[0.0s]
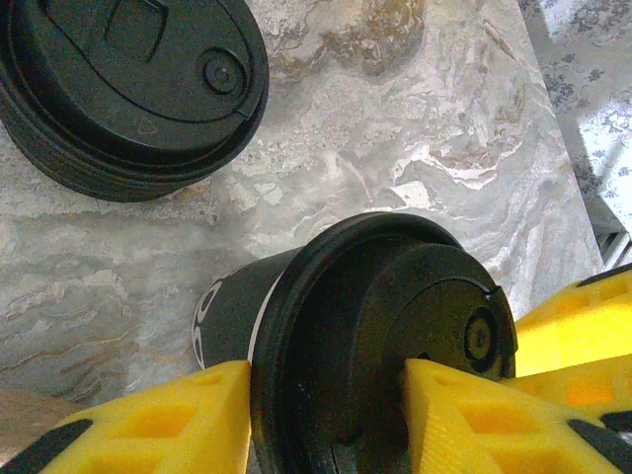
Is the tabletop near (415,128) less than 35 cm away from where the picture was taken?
Yes

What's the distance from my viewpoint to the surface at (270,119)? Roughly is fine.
The camera is 22 cm from the surface at (270,119).

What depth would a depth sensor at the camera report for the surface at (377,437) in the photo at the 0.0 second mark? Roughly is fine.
I'd say 8 cm.

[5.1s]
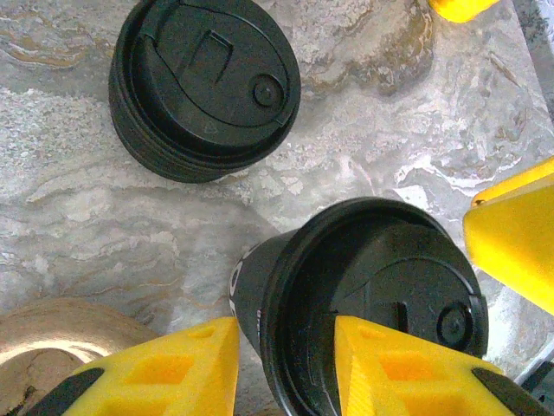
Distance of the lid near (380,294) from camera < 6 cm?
No

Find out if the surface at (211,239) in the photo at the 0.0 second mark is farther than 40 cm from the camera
No

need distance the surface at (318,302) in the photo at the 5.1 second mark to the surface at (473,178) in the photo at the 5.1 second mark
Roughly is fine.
Estimated: 28 cm.

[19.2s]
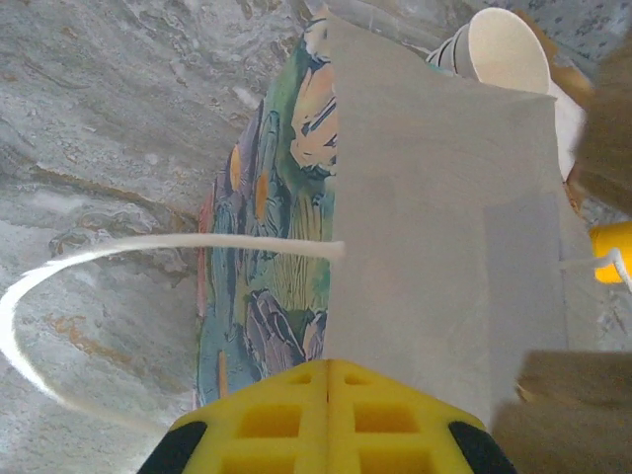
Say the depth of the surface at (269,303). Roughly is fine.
Depth: 11 cm.

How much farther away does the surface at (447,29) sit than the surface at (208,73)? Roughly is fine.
About 15 cm.

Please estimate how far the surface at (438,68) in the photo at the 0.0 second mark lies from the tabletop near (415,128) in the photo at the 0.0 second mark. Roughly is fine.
It's about 6 cm.

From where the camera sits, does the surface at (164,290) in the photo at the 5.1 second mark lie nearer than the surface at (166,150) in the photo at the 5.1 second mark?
No

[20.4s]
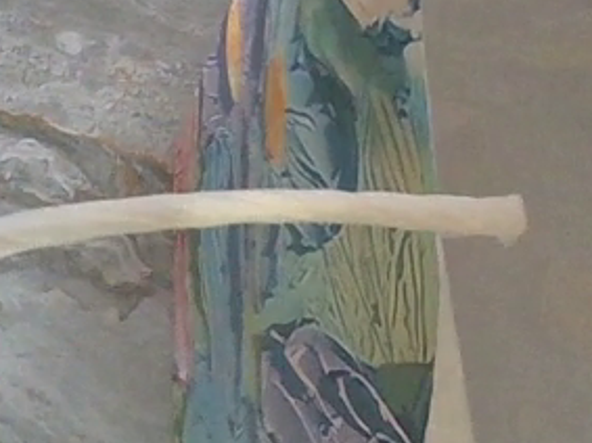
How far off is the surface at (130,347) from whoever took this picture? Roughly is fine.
It's about 34 cm away.

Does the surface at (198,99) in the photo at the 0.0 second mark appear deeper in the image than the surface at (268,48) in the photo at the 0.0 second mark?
No

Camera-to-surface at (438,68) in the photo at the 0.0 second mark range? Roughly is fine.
Looks like 30 cm.

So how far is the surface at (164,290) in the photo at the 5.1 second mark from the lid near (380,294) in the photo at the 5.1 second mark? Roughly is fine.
Straight line: 14 cm.

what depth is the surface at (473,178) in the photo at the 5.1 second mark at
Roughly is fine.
Roughly 31 cm from the viewpoint.

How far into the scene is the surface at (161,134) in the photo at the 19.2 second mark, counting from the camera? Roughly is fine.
Estimated at 35 cm.

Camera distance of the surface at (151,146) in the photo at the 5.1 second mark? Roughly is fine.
16 cm from the camera.

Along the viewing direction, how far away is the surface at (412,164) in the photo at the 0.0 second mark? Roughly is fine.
I'd say 27 cm.

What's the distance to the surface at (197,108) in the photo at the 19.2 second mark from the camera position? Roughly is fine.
That's 37 cm.

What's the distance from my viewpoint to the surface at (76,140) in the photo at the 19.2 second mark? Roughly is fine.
About 32 cm from the camera.

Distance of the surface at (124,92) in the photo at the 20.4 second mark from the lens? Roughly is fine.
Roughly 35 cm.

